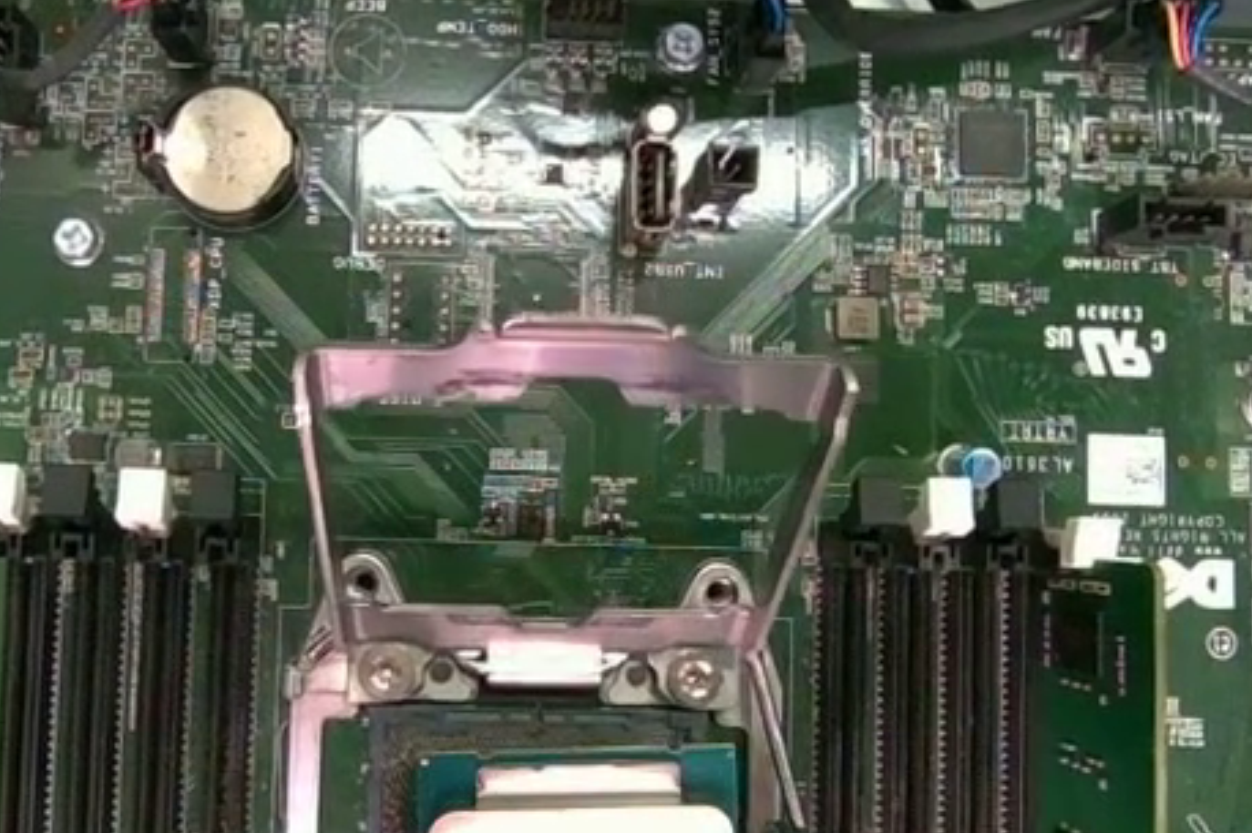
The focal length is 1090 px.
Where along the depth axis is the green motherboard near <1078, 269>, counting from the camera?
Depth: 17.7 cm.

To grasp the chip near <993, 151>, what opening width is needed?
About 1.2 cm, judging by the image.

